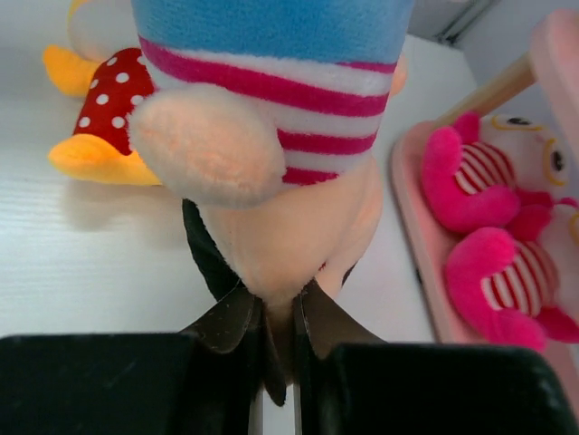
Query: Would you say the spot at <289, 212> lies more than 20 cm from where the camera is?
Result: No
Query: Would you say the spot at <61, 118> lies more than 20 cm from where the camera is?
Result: Yes
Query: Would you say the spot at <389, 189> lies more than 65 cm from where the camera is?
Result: No
